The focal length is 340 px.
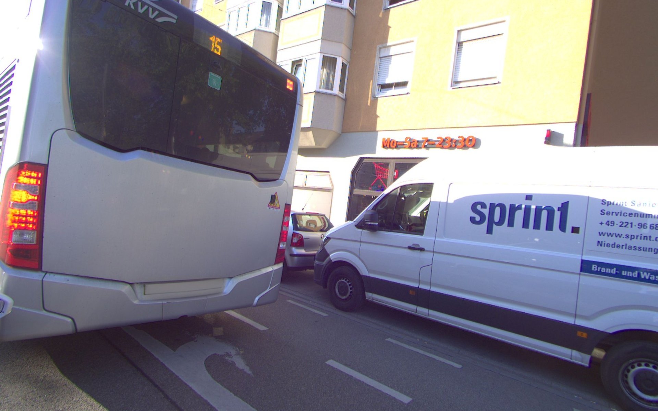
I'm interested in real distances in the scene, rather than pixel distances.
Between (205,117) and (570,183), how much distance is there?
12.5 feet

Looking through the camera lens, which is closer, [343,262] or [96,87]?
[96,87]

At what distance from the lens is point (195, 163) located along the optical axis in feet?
9.75

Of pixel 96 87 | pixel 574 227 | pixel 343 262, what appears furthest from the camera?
pixel 343 262

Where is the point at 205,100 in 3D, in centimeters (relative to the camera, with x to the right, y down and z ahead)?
(-111, -97, 300)

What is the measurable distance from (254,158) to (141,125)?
3.70 ft

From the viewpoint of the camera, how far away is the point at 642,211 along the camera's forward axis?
3.28 m

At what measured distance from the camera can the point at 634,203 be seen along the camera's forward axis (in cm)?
329

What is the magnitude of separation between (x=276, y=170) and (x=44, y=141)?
1989mm

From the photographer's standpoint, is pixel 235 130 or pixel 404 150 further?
pixel 404 150

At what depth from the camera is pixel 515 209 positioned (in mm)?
3954

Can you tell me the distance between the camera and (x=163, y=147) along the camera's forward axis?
2730 millimetres

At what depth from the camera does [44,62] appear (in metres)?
2.18

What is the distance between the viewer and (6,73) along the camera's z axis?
262 cm

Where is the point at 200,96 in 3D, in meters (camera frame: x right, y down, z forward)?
(-1.14, -1.01, 2.98)

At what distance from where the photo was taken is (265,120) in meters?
3.55

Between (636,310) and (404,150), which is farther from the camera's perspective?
(404,150)

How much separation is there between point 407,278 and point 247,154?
2744mm

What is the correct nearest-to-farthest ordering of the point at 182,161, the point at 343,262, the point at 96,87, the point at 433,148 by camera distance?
the point at 96,87 < the point at 182,161 < the point at 343,262 < the point at 433,148

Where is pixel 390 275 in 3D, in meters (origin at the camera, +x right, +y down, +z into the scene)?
(0.88, 0.85, 4.91)

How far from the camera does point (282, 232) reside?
390 cm

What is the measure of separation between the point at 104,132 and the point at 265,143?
1490 mm

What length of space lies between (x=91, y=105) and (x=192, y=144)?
0.77 meters
